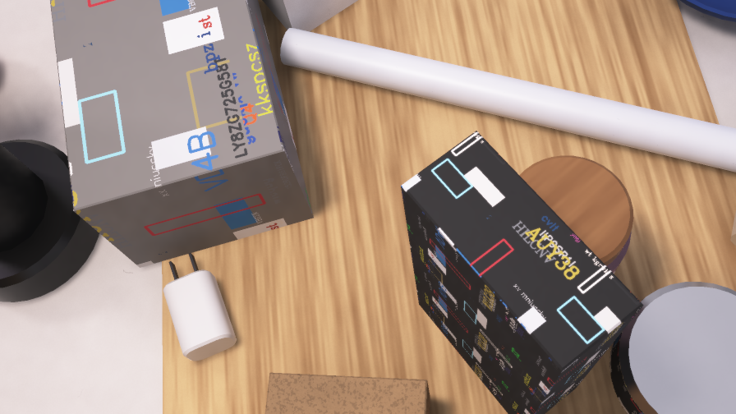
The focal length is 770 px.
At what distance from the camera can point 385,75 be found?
0.49 m

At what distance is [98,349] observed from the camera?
46.3cm

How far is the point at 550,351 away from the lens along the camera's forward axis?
26.7 cm

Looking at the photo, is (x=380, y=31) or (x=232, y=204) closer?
(x=232, y=204)

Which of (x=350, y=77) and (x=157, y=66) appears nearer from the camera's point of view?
(x=157, y=66)

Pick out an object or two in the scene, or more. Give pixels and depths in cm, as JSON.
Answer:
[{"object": "charger", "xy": [199, 314], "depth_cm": 43.7}, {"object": "box", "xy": [509, 278], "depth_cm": 27.9}]

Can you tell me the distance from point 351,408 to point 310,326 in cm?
8.3

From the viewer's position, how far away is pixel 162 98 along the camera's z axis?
416mm

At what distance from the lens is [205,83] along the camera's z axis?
0.42 metres

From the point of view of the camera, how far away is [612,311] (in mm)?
270

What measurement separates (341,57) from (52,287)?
231mm

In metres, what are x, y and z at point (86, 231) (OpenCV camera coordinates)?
(-0.174, 0.015, 0.474)

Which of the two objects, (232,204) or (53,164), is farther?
(53,164)

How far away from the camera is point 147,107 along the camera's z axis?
0.41 metres

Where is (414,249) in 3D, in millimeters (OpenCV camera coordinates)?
(22, 20, 356)

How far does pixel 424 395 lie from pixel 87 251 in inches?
9.32

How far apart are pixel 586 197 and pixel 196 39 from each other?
0.23 metres

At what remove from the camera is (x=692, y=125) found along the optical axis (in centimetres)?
45.1
